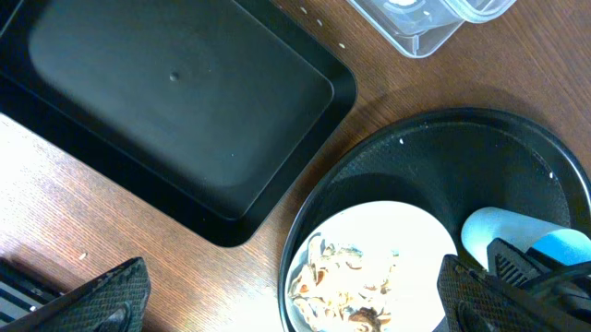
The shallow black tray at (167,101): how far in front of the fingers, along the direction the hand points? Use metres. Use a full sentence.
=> The approach-axis offset between the TCP and the shallow black tray at (167,101) is 0.195 metres.
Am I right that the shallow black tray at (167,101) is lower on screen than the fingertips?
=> No.
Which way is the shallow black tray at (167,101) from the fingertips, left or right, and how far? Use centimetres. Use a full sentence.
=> Measured sideways from the fingers, the position of the shallow black tray at (167,101) is 11.6 centimetres left.
